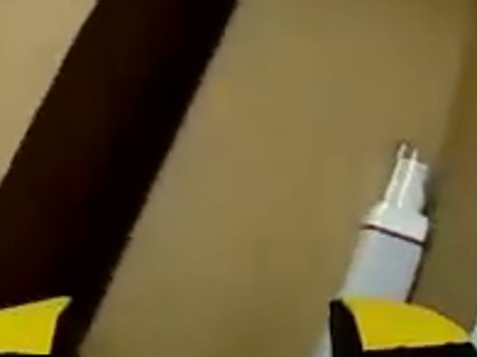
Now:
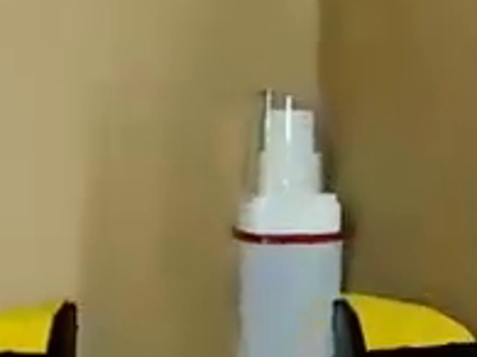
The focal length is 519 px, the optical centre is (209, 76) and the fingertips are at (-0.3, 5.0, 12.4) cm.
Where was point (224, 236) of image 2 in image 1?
[354, 226]
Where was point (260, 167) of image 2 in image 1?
[389, 189]
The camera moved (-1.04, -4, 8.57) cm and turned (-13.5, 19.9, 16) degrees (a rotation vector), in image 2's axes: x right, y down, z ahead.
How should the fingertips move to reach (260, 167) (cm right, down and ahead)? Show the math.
Same point in image 1: (389, 189)
Lens distortion: noticeable, but triangulation still works here
Corrected for the turn = (389, 189) rotated by (13.5, -19.9, -16) degrees = (208, 37)
Parallax in y = 37 - 167 = -130 px
Pixels from centre = 37 - 76 = -39 px
Depth = (focal length * move down - pixels from centre * move ahead) / parallax = (519 * (-4) - (-39) * 8.57) / (-130) = (-2076 - (-334.23)) / (-130) = -1741.77 / (-130) = 13.4 cm
Right of the camera = (x - centre x) * depth / focal length = (260 - 209) * 13.4 / 519 = 1.3 cm
Down from the camera = (y - centre y) * depth / focal length = (167 - 76) * 13.4 / 519 = 2.3 cm
From the fingertips = (right, down, depth) - fingertips = (1.3, 2.3, 13.4) - (-0.3, 5.0, 12.4) = (1.6, -2.7, 1.0) cm
Is that point where the fingertips would close? no
